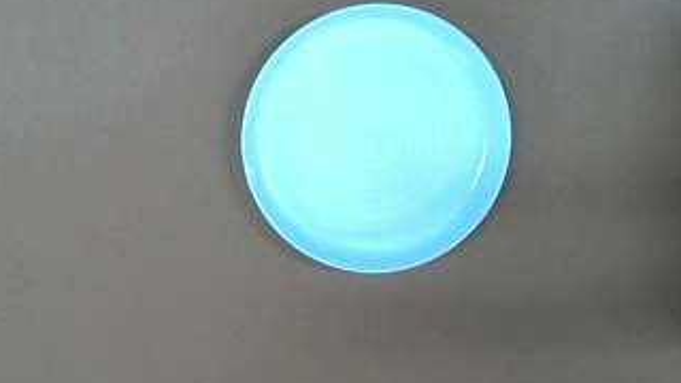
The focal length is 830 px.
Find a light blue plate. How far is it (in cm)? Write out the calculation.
Position in the image: (375, 137)
Opposite edges: (243, 138), (509, 138)
Size in the image = 509 - 243 = 266 px
Actual size ≈ 18.4 cm
Distance from the camera = focal length * actual size / size in the image = 830 * 18.4 / 266 = 57.4 cm
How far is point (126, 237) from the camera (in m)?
0.606
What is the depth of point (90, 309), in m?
0.617
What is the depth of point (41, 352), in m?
0.624
